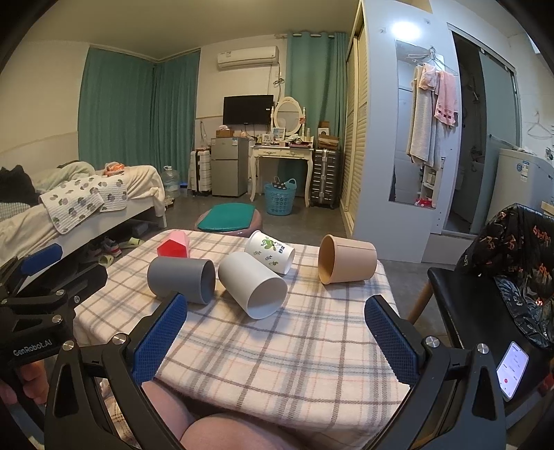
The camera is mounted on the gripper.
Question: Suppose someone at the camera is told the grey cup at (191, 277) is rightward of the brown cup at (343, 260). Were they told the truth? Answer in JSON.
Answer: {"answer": "no"}

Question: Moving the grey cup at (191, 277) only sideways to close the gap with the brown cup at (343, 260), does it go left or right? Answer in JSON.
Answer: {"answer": "right"}

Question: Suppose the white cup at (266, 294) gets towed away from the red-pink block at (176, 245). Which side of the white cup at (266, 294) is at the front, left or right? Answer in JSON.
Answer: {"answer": "right"}

